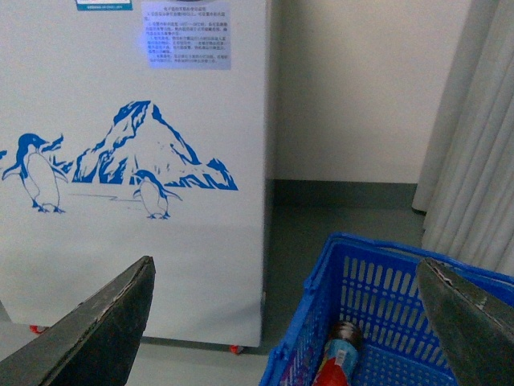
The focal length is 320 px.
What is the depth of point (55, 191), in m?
0.474
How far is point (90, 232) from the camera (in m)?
0.504
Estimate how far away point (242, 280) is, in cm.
54.1
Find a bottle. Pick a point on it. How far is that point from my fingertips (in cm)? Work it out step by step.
Where the fingertips would meet: pixel (282, 268), depth ≈ 10.0 cm
Bottle: pixel (341, 349), depth ≈ 58.1 cm
Forward = object depth - fingertip depth = 58.1 - 10.0 = 48.1 cm
Right of the fingertips ≈ 14.6 cm
Down from the fingertips ≈ 25.6 cm
Straight-line distance = √(forward² + right² + down²) = √(48.1² + 14.6² + 25.6²) = 56.4 cm
